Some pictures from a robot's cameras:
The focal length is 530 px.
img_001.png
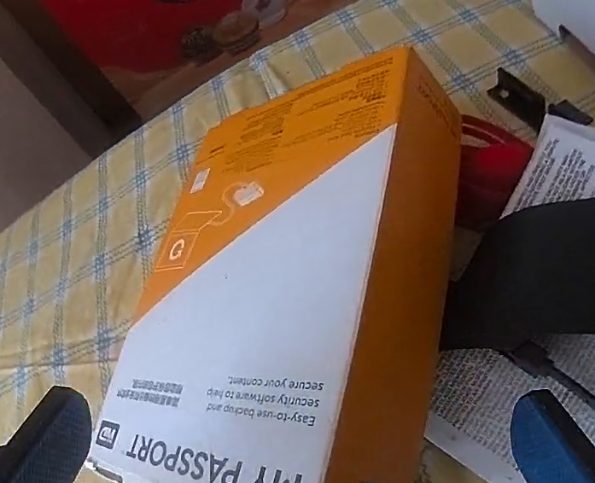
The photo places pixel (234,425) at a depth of 11.9 centimeters.
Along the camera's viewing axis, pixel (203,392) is 13.2 centimeters out.
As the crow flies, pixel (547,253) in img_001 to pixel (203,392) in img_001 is 9.8 centimeters.
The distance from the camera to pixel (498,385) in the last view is 13.8 centimeters.
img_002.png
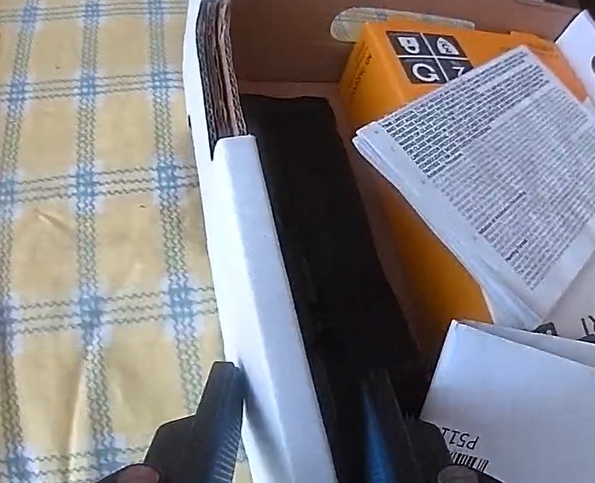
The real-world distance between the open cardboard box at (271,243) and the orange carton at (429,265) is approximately 6.5 centimeters.
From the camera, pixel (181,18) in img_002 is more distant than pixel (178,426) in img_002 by 12.6 centimeters.
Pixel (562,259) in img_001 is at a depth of 12.5 centimeters.
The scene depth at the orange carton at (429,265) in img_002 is 15.6 centimeters.
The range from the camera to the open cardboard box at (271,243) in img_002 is 11.0 centimeters.
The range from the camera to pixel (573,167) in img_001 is 14.4 centimeters.
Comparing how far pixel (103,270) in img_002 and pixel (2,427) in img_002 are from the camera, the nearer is pixel (2,427) in img_002.
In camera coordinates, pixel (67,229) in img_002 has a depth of 16.4 centimeters.
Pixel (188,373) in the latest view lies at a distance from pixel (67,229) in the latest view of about 6.3 centimeters.
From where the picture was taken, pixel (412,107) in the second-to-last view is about 14.6 centimeters away.
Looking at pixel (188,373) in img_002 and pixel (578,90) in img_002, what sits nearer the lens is pixel (188,373) in img_002.
